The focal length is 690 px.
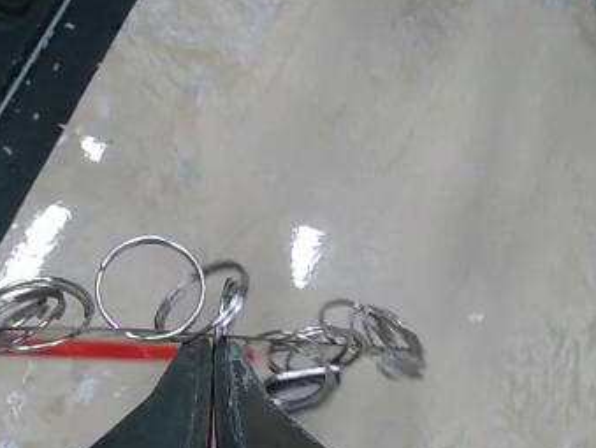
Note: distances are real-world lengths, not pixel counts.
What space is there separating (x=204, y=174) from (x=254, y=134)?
1.62 inches

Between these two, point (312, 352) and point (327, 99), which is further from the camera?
point (327, 99)

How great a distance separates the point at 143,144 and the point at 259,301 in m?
0.11

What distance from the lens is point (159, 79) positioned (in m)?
0.41

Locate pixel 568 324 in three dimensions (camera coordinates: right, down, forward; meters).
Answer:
(0.160, 0.060, 0.428)

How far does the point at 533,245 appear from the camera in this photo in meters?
0.44

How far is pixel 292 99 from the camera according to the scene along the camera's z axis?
0.43 m

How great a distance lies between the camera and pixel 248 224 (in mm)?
392

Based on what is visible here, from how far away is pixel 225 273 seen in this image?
0.38m

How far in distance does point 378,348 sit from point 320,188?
0.10m

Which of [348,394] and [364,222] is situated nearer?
[348,394]

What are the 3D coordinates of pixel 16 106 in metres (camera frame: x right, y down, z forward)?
(-0.158, -0.066, 0.377)

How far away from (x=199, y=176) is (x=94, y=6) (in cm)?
12.7

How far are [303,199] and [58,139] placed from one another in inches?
5.62

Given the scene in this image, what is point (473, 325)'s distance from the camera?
16.12 inches

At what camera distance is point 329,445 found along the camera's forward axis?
0.36m

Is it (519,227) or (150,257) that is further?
(519,227)

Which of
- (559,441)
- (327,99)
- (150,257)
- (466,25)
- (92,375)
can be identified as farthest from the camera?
(466,25)

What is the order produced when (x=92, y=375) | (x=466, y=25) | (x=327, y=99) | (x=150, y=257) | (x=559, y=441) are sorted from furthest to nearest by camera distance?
1. (x=466, y=25)
2. (x=327, y=99)
3. (x=559, y=441)
4. (x=150, y=257)
5. (x=92, y=375)

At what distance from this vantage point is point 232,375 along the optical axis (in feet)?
0.38

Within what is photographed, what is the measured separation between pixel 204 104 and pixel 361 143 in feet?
0.32

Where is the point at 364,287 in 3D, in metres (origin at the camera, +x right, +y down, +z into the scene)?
(0.037, 0.036, 0.398)

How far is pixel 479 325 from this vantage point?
0.41 metres
